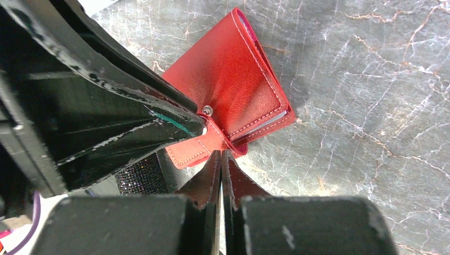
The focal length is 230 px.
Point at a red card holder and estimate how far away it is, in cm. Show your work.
Pixel: (222, 74)
Endpoints: (189, 49), (242, 155)
Size in the image = √((242 - 189)² + (155 - 49)²) = 119 px
True size ≈ 8.3 cm
Depth = focal length · true size / size in the image = 230 · 8.3 / 119 = 16.0 cm
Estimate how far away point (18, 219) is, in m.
0.088
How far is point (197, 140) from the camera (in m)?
0.169
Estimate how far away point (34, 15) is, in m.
0.059
